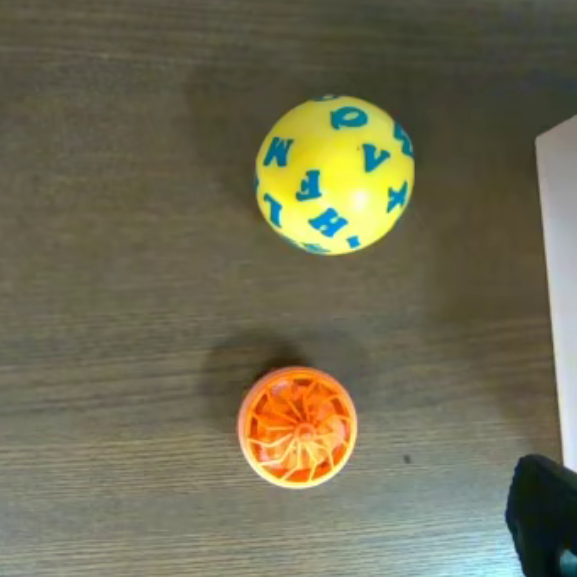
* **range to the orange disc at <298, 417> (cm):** 23
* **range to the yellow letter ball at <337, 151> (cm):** 20
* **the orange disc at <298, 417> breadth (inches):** 2
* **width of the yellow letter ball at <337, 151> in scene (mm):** 62
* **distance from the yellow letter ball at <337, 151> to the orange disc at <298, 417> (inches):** 4
